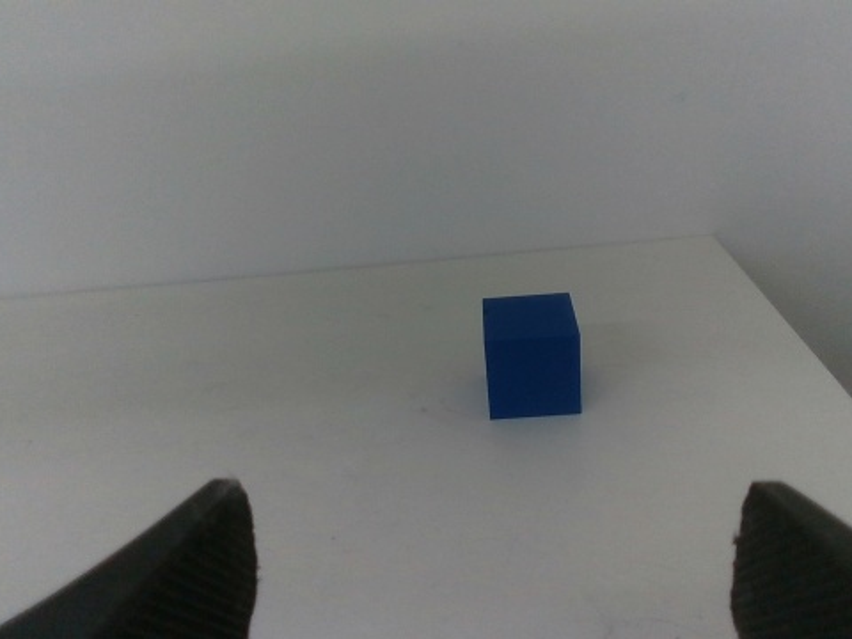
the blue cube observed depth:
0.431 metres
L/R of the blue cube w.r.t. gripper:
right
